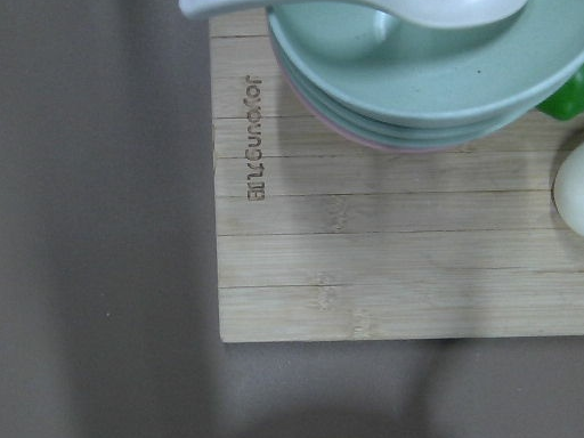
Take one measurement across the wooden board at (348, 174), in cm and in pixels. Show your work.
Real size ≈ 19.9 cm
Edge pixels: (215, 177), (556, 170)
Size in pixels = sqrt((556 - 215)^2 + (177 - 170)^2) = 341 px
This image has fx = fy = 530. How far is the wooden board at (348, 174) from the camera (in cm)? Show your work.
Distance = focal length * real size / size in pixels = 530 * 19.9 / 341 = 30.9 cm
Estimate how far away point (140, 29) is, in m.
0.312
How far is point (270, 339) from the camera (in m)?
0.319
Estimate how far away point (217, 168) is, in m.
0.309
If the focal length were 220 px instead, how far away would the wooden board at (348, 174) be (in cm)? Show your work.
Distance = focal length * real size / size in pixels = 220 * 19.9 / 341 = 12.8 cm
